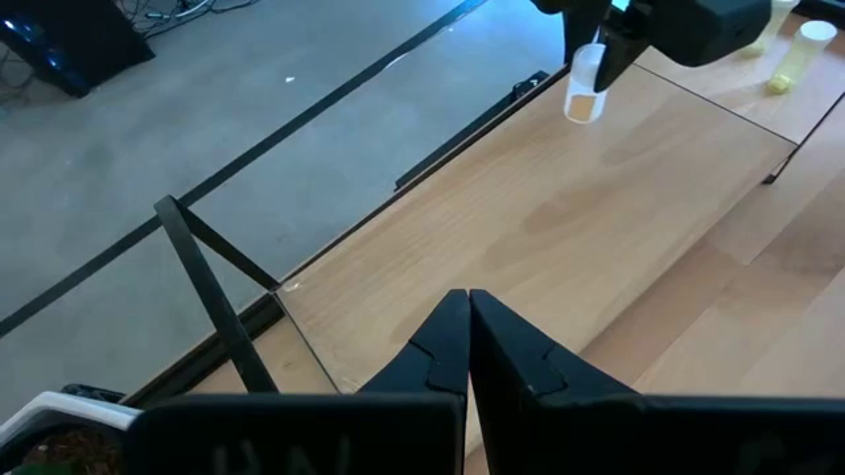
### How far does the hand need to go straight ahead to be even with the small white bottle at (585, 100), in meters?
0.284 m.

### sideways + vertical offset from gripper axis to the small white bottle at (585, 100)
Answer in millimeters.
Right: 124 mm and up: 44 mm.

